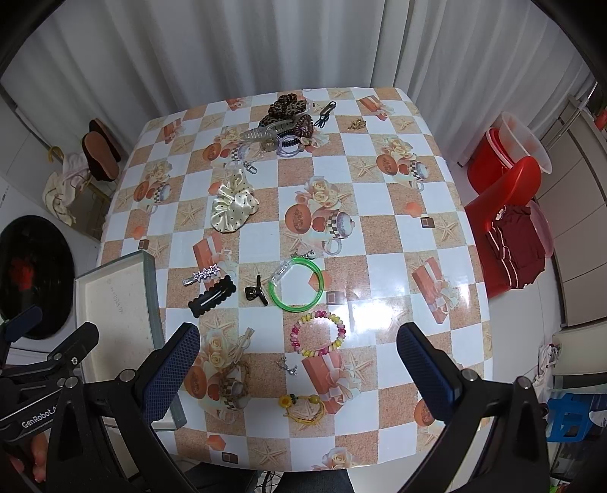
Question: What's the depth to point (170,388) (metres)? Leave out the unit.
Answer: 0.077

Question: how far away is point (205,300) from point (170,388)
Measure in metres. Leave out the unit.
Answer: 0.261

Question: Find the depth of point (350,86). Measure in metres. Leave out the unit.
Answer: 0.628

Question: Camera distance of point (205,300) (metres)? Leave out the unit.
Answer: 0.324

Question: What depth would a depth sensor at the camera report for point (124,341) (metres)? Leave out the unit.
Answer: 0.303

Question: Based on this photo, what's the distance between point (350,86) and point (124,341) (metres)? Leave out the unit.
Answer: 0.937

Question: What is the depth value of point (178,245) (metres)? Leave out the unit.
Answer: 0.359

